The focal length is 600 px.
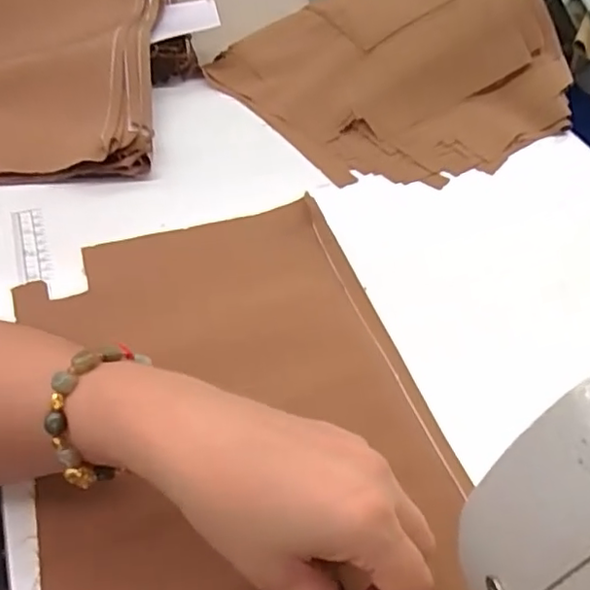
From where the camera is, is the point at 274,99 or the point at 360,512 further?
the point at 274,99

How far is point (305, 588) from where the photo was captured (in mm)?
247

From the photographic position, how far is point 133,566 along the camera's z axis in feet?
0.986

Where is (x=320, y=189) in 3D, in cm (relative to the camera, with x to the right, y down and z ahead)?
(2.1, -8.9, 51.0)

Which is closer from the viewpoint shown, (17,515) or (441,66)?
(17,515)

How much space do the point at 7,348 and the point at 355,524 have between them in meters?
0.196

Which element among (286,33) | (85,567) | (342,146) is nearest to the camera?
(85,567)

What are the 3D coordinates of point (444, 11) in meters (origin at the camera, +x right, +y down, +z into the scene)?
(0.142, -0.268, 0.582)

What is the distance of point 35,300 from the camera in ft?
1.366

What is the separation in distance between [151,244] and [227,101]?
205mm

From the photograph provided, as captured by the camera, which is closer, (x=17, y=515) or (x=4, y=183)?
(x=17, y=515)

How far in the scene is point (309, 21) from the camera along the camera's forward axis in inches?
24.85

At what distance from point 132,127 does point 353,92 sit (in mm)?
201

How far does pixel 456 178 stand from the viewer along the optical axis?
53.2 cm

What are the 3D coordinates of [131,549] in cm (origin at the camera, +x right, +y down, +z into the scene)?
(-8.5, 13.3, 30.6)

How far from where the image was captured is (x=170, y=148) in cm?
54.2

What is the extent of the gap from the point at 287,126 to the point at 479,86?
18.9 centimetres

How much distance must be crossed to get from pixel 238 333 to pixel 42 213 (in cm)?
20.0

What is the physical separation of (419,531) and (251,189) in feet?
1.084

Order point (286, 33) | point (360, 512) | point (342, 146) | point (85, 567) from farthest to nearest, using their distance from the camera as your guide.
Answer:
point (286, 33) → point (342, 146) → point (85, 567) → point (360, 512)

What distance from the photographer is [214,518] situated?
235mm

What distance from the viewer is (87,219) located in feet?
1.551

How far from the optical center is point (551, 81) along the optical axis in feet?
1.938
